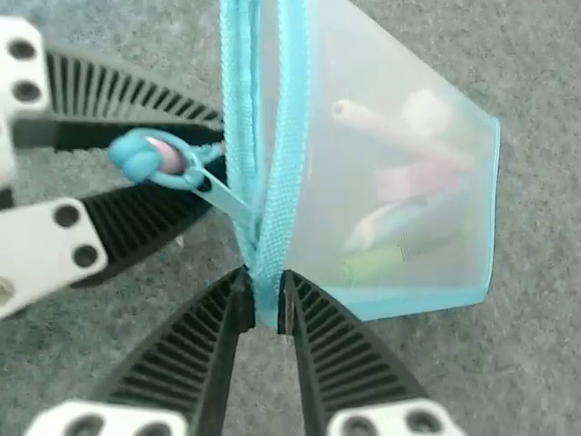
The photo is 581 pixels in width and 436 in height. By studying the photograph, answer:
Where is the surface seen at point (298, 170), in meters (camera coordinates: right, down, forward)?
(0.000, -0.015, 0.131)

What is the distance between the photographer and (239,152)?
0.13 meters

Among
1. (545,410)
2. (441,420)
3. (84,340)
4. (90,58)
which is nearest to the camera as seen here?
(441,420)

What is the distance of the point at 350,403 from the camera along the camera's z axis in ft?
0.26

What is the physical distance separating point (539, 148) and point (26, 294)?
319 mm

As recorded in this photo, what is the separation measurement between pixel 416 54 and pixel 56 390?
30.4cm

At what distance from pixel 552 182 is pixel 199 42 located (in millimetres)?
261

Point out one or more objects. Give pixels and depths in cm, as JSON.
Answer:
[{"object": "green marker", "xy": [372, 265], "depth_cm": 25.1}, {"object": "white stick", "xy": [363, 119], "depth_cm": 25.6}, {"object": "pouch", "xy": [436, 255], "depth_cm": 26.3}]

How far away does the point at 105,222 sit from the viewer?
0.11m

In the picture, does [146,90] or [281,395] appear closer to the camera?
[146,90]

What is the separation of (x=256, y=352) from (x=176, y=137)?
0.480 feet

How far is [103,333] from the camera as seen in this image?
22.2cm

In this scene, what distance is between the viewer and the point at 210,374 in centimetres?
8.6

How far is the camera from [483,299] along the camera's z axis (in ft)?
0.87

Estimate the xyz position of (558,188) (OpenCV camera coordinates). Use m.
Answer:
(0.186, -0.022, 0.293)

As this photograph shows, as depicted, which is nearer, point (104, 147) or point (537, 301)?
point (104, 147)

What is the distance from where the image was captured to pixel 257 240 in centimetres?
13.1

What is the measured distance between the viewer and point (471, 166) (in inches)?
11.08
